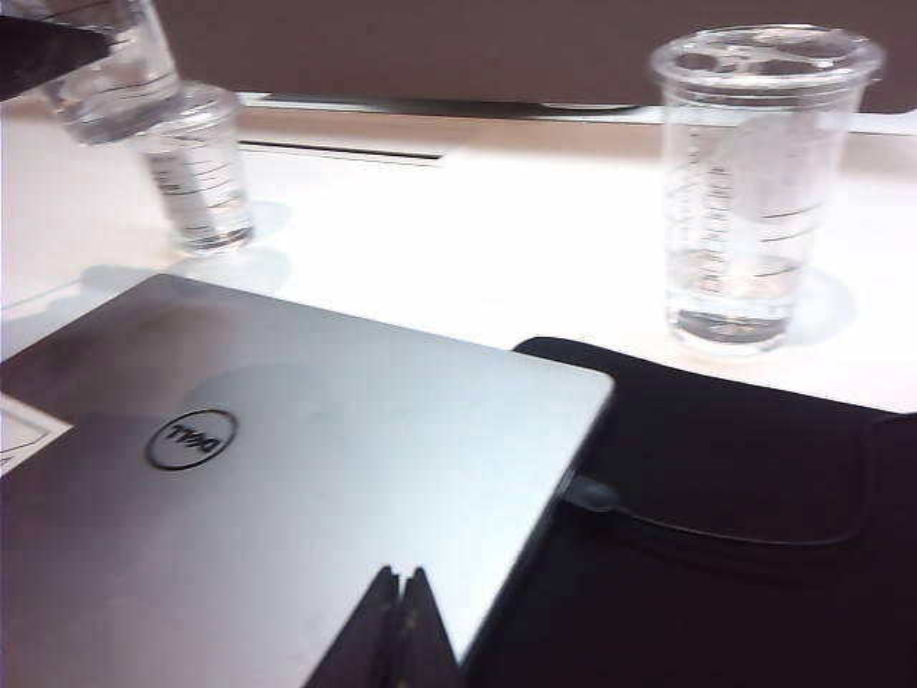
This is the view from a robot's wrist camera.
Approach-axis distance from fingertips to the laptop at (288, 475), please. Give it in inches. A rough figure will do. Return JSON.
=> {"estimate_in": 5}
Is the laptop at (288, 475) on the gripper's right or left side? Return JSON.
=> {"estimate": "left"}
